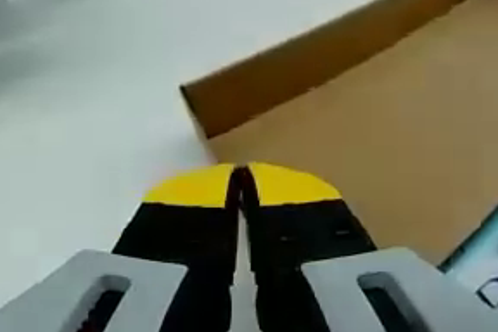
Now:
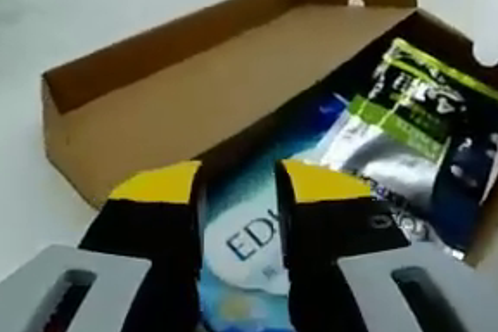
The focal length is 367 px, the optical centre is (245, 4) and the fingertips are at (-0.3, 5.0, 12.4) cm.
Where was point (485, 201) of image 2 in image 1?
out of view
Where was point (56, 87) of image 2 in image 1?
[200, 102]
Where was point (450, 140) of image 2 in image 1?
out of view
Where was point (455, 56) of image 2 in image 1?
out of view
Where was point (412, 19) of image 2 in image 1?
out of view
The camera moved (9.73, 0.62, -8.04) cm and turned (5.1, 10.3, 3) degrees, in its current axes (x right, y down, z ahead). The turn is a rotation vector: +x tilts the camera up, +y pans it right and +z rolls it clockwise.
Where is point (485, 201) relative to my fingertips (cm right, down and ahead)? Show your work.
Same point in image 1: out of view, so can't triangulate
Estimated depth ≈ 18.1 cm
Right of the camera ≈ 16.2 cm
Down from the camera ≈ 13.3 cm
Offset = (right, down, depth) − fingertips = (16.2, 13.3, 18.1) − (-0.3, 5.0, 12.4) = (16.5, 8.3, 5.7) cm
Between the fingers? no
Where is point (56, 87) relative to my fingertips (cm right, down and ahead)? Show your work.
Same point in image 1: (200, 102)
Lens distortion: too large to triangulate
Estimated depth ≈ 27.1 cm
Right of the camera ≈ -15.8 cm
Down from the camera ≈ 6.9 cm
Offset = (right, down, depth) − fingertips = (-15.8, 6.9, 27.1) − (-0.3, 5.0, 12.4) = (-15.5, 1.9, 14.7) cm
Between the fingers? no
